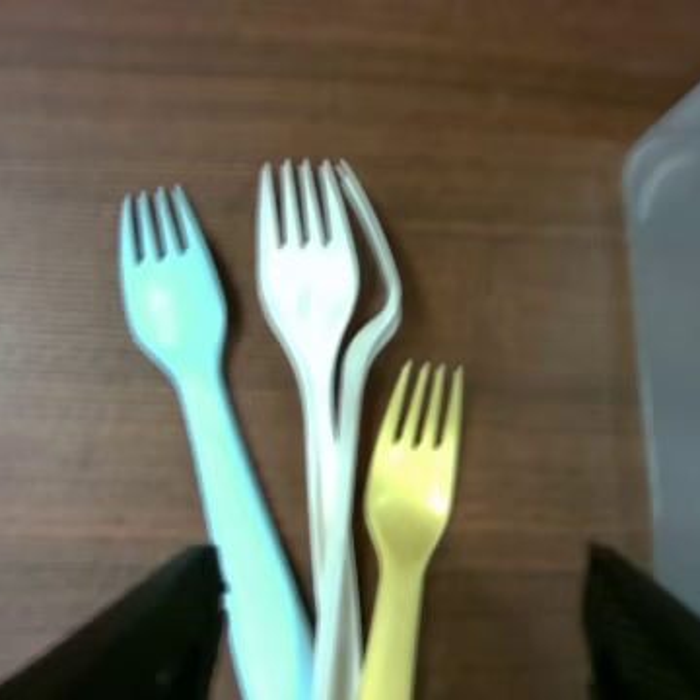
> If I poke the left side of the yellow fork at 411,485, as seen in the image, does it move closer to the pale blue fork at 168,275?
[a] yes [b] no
b
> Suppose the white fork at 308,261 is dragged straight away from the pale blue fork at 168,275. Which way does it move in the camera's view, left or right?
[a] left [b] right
b
